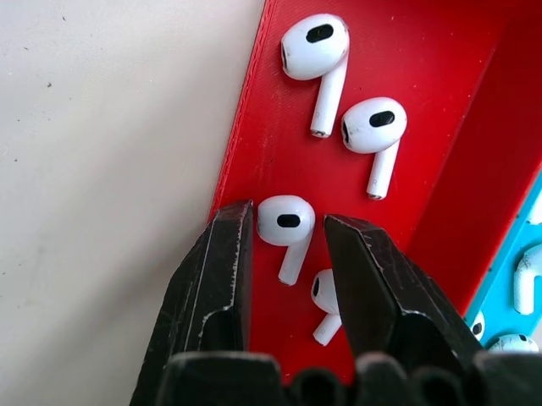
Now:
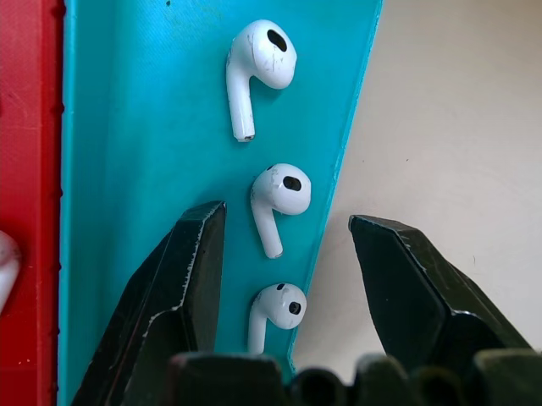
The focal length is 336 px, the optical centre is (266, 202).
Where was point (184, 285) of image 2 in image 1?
on the gripper
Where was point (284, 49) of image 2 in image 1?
moved
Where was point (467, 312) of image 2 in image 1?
on the gripper
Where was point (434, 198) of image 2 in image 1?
out of view
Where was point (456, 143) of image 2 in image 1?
out of view
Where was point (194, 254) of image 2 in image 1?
on the gripper
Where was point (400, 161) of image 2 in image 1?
out of view
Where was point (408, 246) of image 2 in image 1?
on the gripper
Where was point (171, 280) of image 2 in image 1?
on the gripper
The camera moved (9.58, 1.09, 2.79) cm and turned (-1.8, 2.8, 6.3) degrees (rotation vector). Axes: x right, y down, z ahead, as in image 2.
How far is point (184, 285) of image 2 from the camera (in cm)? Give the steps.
Match in image 1: it moves with the camera, so can't triangulate
Depth by eye ≈ 6.2 cm
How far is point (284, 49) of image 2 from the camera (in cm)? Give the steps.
Match in image 1: it moved, so can't triangulate
Depth by eye ≈ 8.4 cm
